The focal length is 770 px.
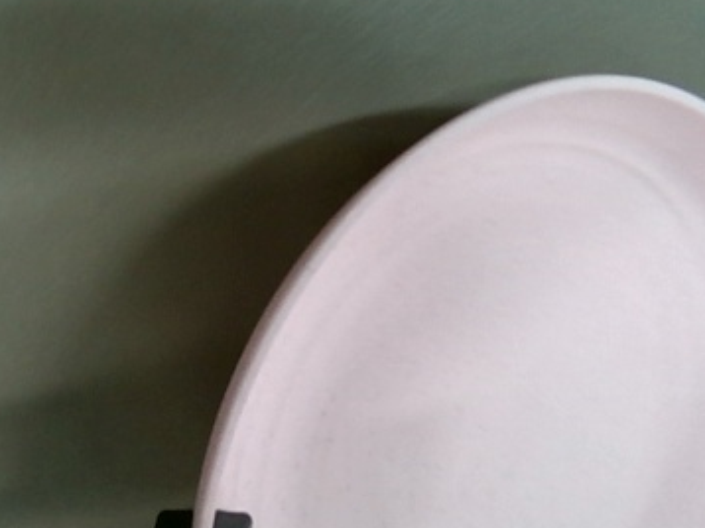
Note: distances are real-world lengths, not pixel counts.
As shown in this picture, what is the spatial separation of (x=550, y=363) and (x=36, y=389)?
0.13m

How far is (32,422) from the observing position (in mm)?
171

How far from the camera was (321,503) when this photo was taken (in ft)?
0.60

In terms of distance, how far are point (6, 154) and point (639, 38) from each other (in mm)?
165

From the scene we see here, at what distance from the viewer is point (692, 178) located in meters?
0.21

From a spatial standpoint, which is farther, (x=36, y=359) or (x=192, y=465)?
(x=192, y=465)

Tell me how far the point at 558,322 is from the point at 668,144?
5.1 cm

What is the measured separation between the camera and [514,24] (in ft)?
0.66

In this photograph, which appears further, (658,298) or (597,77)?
(658,298)

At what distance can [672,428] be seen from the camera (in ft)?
0.76

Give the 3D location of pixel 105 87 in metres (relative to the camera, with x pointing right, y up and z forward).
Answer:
(-0.054, 0.039, 0.163)

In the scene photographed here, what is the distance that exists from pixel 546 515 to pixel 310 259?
11.1cm

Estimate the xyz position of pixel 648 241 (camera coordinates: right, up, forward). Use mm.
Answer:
(77, 6, 211)

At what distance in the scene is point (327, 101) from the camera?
0.18m

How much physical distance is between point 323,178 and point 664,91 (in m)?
0.08

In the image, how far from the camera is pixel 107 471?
18.1 centimetres

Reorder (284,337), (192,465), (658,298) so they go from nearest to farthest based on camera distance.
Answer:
1. (284,337)
2. (192,465)
3. (658,298)

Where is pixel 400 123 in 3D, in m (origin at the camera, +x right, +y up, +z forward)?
(0.011, 0.035, 0.193)

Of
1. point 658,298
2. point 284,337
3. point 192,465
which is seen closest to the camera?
point 284,337

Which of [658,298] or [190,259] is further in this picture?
[658,298]

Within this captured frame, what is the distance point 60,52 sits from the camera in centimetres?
15.7

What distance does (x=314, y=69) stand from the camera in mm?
181

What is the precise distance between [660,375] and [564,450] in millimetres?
35
